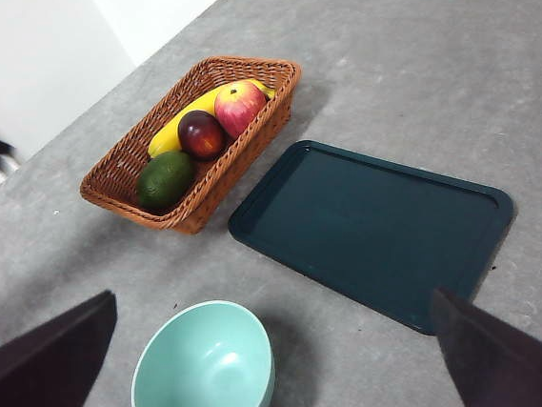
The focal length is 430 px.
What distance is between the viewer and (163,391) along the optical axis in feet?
1.187

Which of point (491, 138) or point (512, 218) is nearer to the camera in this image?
point (512, 218)

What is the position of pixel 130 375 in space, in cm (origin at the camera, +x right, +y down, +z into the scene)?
(-13.8, 16.9, 42.7)

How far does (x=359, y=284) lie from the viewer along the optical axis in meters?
0.402

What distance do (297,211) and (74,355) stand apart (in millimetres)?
391

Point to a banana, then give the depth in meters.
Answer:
(166, 137), 0.578 meters

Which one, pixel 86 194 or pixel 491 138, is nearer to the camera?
pixel 491 138

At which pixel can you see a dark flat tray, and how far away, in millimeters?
(371,231), 435 millimeters

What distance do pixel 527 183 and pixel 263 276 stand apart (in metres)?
0.275

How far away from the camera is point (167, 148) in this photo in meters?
0.577

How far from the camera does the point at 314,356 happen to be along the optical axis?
0.377 meters

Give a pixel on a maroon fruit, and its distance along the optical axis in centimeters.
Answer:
(201, 132), 54.3 centimeters

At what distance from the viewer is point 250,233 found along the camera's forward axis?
48.7cm

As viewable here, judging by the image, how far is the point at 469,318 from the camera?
0.331 feet

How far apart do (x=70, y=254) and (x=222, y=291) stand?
24.0 cm

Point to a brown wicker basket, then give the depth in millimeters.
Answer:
[114, 168], 579 millimeters

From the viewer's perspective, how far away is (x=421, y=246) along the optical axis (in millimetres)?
406

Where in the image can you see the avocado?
(163, 181)

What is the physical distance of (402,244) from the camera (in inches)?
16.27

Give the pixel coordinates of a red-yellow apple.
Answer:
(238, 106)

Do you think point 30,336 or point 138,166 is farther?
point 138,166

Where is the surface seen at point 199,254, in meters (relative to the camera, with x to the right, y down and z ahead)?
(-0.082, 0.059, 0.495)

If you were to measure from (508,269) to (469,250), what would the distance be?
34mm
